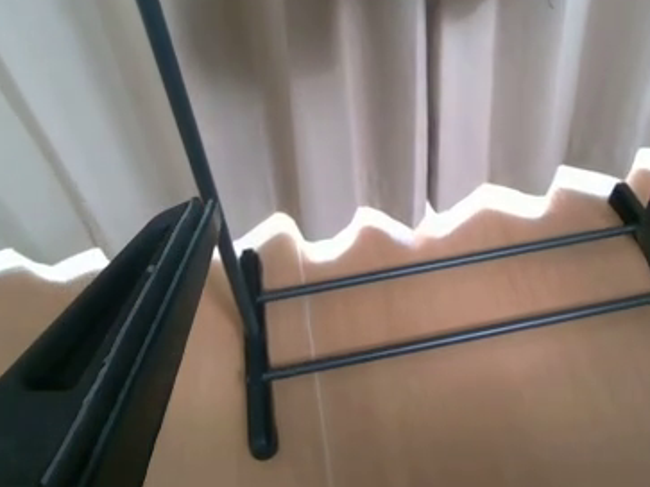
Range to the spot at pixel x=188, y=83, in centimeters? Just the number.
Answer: 95.0
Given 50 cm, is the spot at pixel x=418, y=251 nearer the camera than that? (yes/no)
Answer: No.
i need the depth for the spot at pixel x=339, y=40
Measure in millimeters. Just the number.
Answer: 920
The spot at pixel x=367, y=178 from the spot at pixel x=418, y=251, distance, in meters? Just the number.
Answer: 0.172
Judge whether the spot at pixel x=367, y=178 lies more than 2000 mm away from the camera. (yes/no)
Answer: No.
